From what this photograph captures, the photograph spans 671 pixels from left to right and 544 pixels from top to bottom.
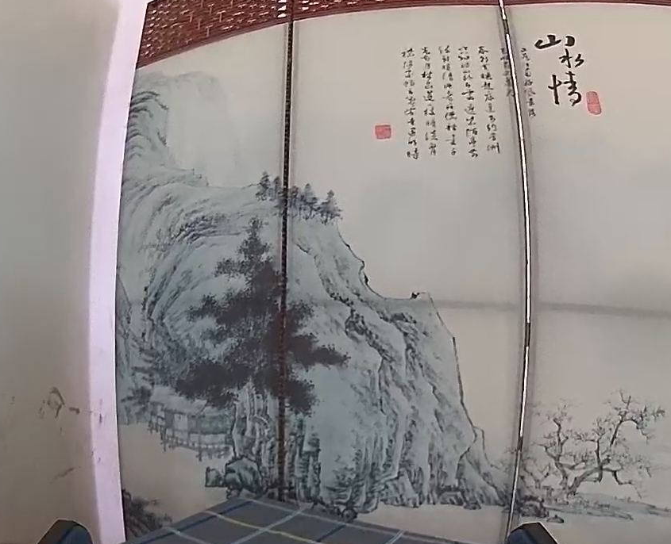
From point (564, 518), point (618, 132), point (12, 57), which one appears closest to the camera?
point (564, 518)

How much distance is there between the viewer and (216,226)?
43.96 inches

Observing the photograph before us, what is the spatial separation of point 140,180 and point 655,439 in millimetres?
1325

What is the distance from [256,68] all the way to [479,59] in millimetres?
528

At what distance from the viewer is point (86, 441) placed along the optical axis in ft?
3.782

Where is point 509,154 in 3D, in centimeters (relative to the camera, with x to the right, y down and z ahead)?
(34.9, -25.1, 93.5)

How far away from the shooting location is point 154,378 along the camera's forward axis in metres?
1.131

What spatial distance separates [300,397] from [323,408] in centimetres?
5.5

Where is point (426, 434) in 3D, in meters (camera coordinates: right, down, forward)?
(0.182, 0.312, 0.907)

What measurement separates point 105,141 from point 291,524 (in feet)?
3.727

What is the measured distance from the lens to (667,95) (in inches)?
31.86

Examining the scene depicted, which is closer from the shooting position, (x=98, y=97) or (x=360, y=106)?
(x=360, y=106)

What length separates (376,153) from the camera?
3.339ft

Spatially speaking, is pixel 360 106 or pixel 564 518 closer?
pixel 564 518

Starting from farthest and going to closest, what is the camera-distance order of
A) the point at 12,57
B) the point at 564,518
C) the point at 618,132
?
the point at 12,57
the point at 618,132
the point at 564,518

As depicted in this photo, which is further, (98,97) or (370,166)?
(98,97)

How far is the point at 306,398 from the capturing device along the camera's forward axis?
39.15 inches

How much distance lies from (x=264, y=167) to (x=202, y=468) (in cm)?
71.7

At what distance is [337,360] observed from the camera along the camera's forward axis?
983mm

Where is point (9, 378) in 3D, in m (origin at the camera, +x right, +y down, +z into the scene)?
(-0.779, 0.219, 0.964)

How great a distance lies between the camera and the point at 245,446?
3.371ft

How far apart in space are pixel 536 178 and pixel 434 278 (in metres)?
0.293

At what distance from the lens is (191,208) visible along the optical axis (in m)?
1.147
